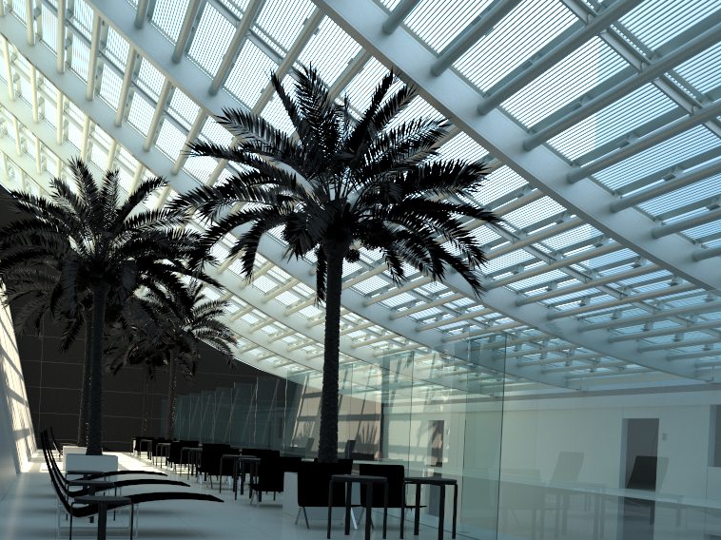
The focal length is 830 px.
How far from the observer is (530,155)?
46.8 ft

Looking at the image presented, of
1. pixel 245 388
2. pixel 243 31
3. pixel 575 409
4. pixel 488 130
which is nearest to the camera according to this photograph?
pixel 575 409

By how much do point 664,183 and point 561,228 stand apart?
2.80m

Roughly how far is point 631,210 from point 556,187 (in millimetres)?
1518

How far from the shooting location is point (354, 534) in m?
10.2

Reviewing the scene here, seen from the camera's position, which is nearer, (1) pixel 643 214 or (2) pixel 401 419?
(2) pixel 401 419

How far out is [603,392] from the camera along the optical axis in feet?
27.3

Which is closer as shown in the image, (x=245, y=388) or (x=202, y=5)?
(x=202, y=5)

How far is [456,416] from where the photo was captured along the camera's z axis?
11.3 meters

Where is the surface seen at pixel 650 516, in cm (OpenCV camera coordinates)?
(268, 224, 736)

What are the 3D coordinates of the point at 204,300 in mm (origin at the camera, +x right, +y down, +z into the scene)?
(-6772, 1356, 36445)

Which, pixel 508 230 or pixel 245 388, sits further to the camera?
pixel 245 388

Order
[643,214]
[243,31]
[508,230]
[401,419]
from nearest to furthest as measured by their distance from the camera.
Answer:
[401,419]
[643,214]
[243,31]
[508,230]

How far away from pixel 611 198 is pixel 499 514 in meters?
6.88

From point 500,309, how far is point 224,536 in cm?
1239

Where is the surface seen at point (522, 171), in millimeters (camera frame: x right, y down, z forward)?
(2669, -1570, 14254)

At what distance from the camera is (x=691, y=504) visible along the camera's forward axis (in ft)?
22.7

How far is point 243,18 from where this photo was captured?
15739 millimetres

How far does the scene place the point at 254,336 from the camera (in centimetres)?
3693

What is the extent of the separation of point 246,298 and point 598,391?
2344 cm

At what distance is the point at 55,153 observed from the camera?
96.9 feet

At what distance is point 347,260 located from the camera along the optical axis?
13967 millimetres

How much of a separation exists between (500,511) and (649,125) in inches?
252
